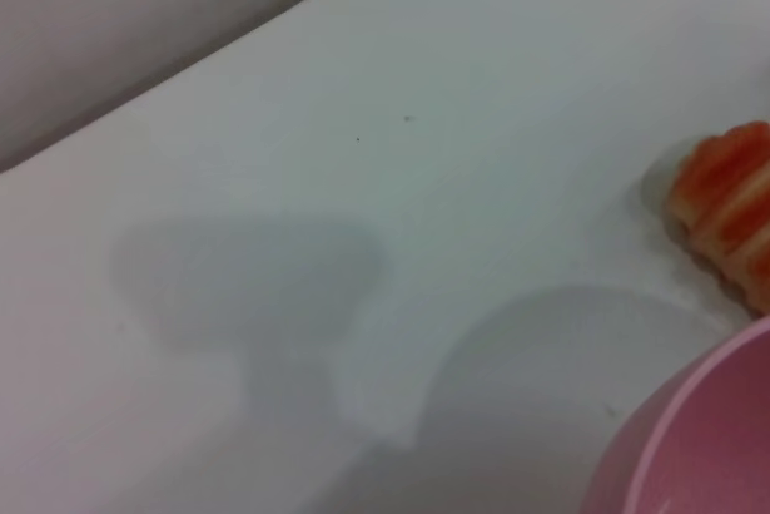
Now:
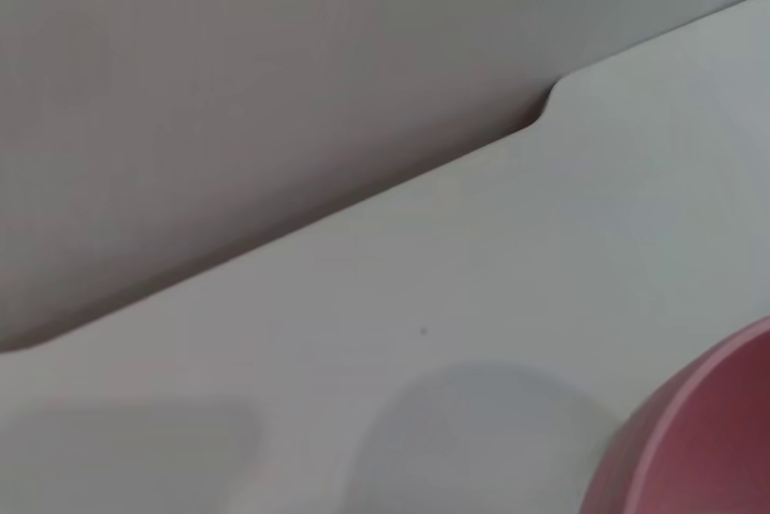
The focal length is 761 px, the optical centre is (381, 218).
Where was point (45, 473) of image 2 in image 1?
[29, 294]
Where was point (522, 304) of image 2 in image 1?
[516, 77]
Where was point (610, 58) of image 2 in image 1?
out of view
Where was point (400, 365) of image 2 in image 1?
[381, 157]
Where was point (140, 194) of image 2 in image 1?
[75, 1]
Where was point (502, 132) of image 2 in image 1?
out of view
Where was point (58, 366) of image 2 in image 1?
[30, 191]
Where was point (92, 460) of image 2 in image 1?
[73, 278]
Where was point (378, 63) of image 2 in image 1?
out of view
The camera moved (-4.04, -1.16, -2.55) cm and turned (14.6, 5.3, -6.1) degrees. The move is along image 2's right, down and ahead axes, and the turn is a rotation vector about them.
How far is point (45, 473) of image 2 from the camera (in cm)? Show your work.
Same point in image 1: (29, 294)
Lens distortion: small
Without the rotation = (29, 294) rotated by (-14.6, -5.3, 6.1) degrees = (-102, 461)
Parallax in x = -102 - 45 = -147 px
Pixels from centre = -102 - 381 = -483 px
Depth = (focal length · move right - pixels from centre · move ahead) / parallax = (761 · (-4.04) - (-483) · (-2.55)) / (-147) = (-3074.44 - 1231.65) / (-147) = -4306.09 / (-147) = 29.3 cm
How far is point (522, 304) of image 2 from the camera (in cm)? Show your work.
Same point in image 1: (516, 77)
Lens distortion: small
Without the rotation = (516, 77) rotated by (-14.6, -5.3, 6.1) degrees = (447, 284)
Parallax in x = 447 - 522 = -75 px
Pixels from centre = 447 - 381 = 66 px
Depth = (focal length · move right - pixels from centre · move ahead) / parallax = (761 · (-4.04) - 66 · (-2.55)) / (-75) = (-3074.44 - (-168.3)) / (-75) = -2906.14 / (-75) = 38.7 cm
